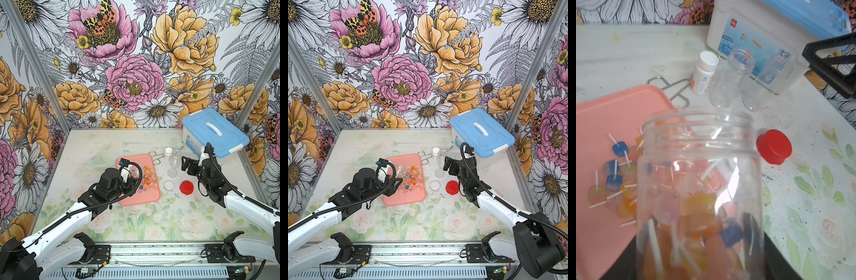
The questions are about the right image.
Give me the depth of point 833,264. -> 11.8 in.
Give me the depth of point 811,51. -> 8.6 in.
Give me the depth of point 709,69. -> 12.6 in.
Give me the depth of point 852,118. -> 24.4 in.
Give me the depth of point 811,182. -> 14.6 in.
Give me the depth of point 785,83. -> 17.8 in.
